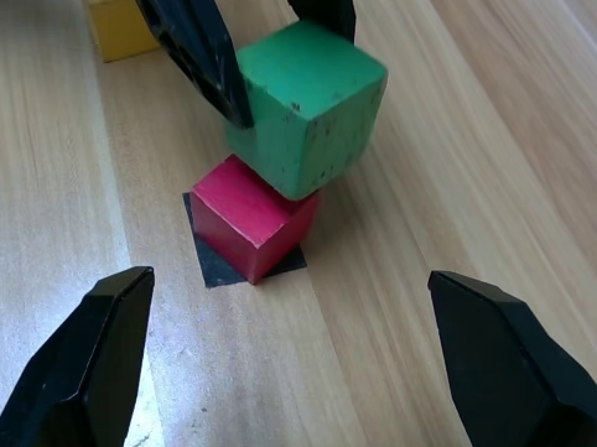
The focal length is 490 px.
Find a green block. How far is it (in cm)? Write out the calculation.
Location: (313, 86)
Opposite edges: (255, 169), (342, 39)
Size in pixels = √((342 - 255)² + (169 - 39)²) = 156 px
Physical size ≈ 5.6 cm
Depth = focal length × physical size / size in pixels = 490 × 5.6 / 156 = 17.6 cm
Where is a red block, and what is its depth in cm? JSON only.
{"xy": [245, 219], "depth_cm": 20.0}
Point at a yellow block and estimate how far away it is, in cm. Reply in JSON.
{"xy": [122, 32], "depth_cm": 27.2}
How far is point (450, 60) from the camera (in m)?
0.294
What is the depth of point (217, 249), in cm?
23.1
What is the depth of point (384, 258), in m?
0.234
